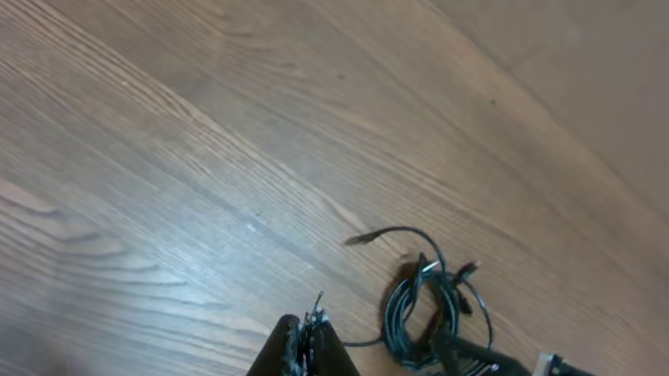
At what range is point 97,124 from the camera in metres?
0.39

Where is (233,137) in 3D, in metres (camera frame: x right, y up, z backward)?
(-0.111, 0.056, -0.451)

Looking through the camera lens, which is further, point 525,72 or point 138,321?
point 525,72

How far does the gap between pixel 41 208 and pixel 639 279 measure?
2.985ft

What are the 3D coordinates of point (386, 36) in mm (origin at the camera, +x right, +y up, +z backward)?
(73, 213, -588)

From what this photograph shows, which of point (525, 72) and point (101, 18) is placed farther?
point (525, 72)

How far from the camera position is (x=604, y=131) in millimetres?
732

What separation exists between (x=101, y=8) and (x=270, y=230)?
0.948ft

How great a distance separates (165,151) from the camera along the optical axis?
41.4cm

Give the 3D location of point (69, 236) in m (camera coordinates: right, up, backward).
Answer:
(-0.240, -0.044, -0.359)

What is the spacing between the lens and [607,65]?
2.068 feet

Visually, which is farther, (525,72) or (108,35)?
(525,72)

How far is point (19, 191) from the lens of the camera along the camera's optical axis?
34.8 cm

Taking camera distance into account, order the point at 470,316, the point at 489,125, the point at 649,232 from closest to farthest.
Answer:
the point at 470,316
the point at 489,125
the point at 649,232

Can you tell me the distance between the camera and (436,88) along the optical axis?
61.3cm

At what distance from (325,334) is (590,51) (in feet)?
2.29

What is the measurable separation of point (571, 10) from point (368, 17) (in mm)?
278

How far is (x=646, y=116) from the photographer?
26.58 inches

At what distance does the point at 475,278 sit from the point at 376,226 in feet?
0.56

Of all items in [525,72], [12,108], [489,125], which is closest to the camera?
[12,108]

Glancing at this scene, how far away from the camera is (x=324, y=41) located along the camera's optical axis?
53.4 centimetres

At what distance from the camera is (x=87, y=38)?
1.309 feet

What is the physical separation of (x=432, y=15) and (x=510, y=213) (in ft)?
1.05
